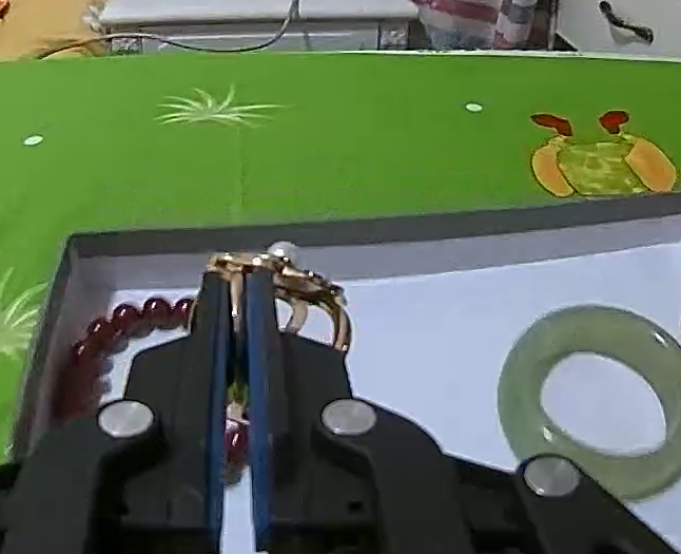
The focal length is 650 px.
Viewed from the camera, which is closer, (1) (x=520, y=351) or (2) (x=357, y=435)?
(2) (x=357, y=435)

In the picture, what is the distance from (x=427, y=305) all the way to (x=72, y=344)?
0.456 feet

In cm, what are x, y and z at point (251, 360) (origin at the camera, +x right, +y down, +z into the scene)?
(-1.3, 1.3, 9.6)

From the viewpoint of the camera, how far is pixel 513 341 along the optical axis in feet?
0.83

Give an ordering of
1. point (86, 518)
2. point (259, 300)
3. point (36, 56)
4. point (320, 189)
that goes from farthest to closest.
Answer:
point (36, 56), point (320, 189), point (259, 300), point (86, 518)

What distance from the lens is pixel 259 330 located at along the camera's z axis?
3.97 inches

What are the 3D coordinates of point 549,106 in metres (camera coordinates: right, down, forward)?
(0.145, -0.109, 0.417)

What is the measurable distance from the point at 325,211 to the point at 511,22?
757 millimetres

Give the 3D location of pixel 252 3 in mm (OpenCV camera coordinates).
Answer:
(-139, -443, 989)

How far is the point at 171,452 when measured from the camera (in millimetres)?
77

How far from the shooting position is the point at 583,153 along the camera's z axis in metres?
0.37

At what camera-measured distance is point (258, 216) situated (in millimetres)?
308

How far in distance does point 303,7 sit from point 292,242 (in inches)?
33.04

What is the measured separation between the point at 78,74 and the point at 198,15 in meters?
0.60

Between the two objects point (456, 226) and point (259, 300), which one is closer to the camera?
point (259, 300)

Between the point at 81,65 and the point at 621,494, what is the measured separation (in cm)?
42.4

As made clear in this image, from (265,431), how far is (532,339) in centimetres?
16.7

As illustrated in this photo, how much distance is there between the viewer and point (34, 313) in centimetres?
24.5

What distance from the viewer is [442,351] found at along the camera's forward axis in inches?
9.79

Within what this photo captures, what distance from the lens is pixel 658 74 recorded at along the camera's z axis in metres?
0.47

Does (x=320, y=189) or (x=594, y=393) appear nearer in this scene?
(x=594, y=393)

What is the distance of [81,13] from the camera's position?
97.8cm

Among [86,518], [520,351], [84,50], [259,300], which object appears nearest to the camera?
[86,518]
